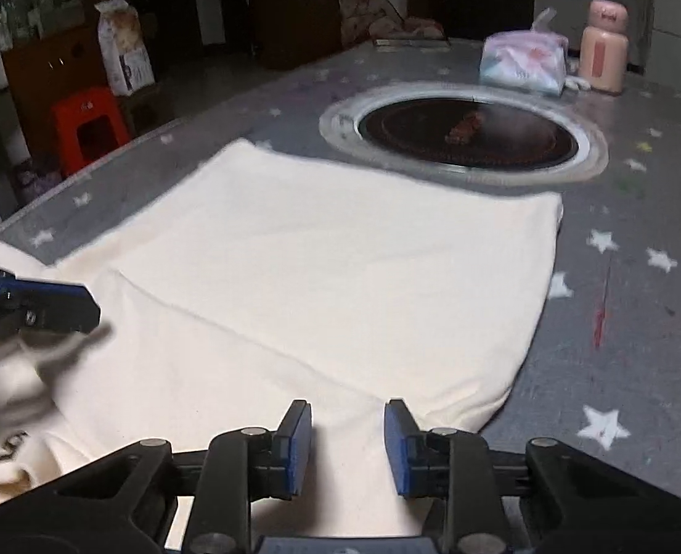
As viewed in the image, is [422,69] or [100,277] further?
[422,69]

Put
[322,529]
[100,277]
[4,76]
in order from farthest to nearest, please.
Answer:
[4,76]
[100,277]
[322,529]

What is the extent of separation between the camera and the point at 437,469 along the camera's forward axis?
3.61 inches

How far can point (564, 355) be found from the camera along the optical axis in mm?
205

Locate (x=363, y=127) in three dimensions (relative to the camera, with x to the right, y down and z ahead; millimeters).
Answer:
(24, -159, 468)

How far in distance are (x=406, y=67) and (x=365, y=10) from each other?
11.910 feet

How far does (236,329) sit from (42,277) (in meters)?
0.164

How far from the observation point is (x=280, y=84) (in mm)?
649

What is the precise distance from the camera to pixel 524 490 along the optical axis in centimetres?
8.2

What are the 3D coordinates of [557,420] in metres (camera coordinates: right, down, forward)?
(0.094, 0.061, 0.176)

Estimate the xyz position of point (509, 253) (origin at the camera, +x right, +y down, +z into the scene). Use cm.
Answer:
(9.9, -1.5, 25.8)

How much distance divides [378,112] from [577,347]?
1.273 ft

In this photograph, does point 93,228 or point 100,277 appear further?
point 93,228

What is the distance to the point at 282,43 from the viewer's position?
3.511m

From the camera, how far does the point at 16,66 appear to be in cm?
150.3

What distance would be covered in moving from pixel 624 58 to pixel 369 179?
0.559 m

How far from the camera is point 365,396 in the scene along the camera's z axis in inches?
7.13

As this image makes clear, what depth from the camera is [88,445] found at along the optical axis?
0.540 feet

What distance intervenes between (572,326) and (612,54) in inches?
23.33

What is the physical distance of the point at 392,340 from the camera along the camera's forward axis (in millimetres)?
213

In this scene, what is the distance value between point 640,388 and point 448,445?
153 millimetres

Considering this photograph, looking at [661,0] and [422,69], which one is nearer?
[422,69]

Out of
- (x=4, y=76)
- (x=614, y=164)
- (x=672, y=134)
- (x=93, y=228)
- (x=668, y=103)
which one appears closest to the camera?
(x=93, y=228)
